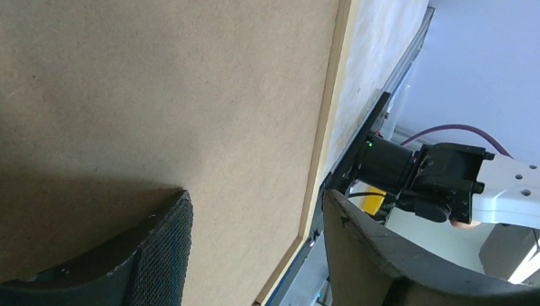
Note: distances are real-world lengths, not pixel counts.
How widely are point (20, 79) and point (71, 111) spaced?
1.5 centimetres

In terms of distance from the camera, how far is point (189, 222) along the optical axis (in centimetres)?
14.0

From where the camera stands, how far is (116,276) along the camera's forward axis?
0.07m

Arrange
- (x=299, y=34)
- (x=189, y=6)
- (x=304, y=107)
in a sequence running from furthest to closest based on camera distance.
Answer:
(x=304, y=107)
(x=299, y=34)
(x=189, y=6)

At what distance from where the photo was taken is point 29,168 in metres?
0.09

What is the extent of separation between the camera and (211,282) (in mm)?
217

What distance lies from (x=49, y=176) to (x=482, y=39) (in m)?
0.71

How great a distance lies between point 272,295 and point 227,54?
0.34 metres

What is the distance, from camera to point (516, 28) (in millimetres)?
610

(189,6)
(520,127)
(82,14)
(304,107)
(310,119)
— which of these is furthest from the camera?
(520,127)

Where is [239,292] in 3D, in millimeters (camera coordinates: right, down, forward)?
(-22, 99, 279)

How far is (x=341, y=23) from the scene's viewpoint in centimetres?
23.4

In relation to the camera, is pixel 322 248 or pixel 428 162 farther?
pixel 322 248

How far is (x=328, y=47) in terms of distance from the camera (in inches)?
9.53

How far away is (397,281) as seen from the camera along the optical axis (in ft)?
0.23

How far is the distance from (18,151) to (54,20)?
29 mm

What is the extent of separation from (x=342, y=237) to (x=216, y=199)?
0.08m

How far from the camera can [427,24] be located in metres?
0.66

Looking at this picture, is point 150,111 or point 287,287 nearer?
point 150,111

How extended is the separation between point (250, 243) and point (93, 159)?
0.549 ft

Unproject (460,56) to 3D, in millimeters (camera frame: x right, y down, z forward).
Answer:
(333, -168, 692)

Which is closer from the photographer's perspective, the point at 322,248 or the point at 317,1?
the point at 317,1

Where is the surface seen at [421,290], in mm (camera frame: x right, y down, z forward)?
(23, 21, 61)
